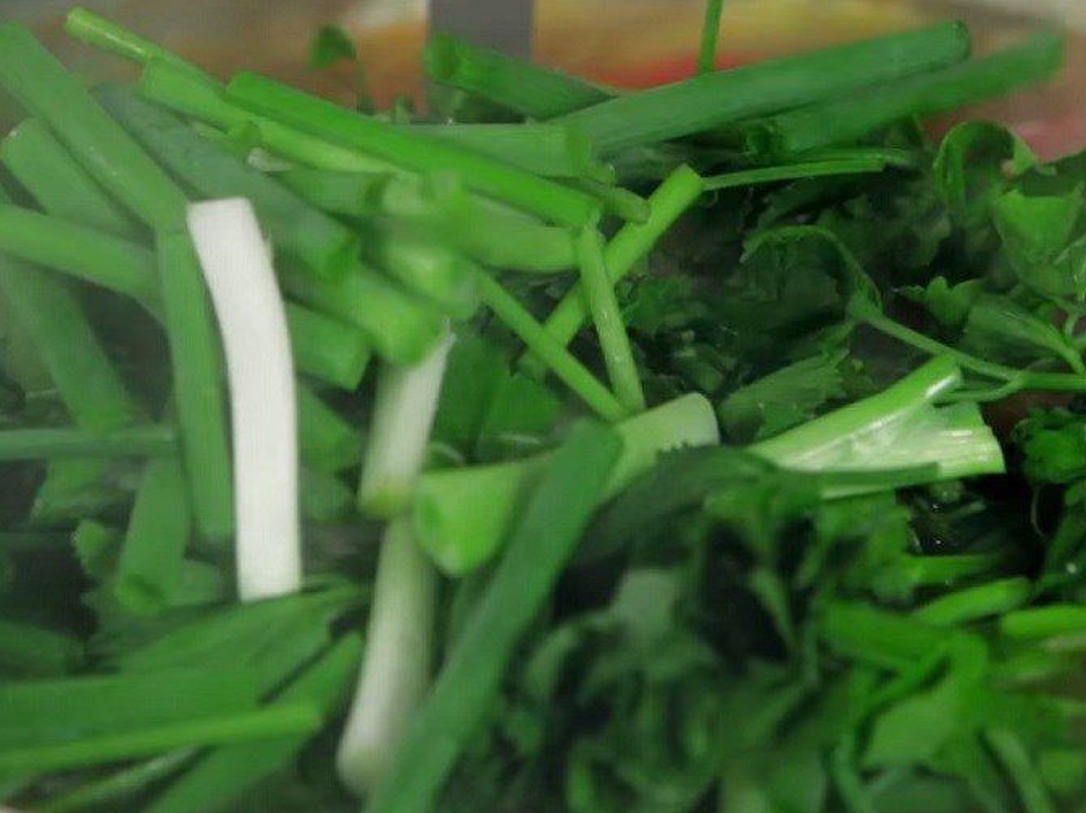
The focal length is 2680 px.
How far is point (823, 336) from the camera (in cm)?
33.6
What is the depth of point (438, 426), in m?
0.317
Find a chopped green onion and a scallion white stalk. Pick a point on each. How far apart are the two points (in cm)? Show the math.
Chopped green onion: at (765, 87), depth ~ 35.1 cm
Scallion white stalk: at (254, 396), depth ~ 30.5 cm
Difference across the image ~ 7.4 cm
Depth difference = 35.1 - 30.5 = 4.6 cm
Total distance = sqrt(difference across the image**2 + depth difference**2) = sqrt(7.4**2 + 4.6**2) = 8.7 cm
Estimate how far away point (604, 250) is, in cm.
33.0
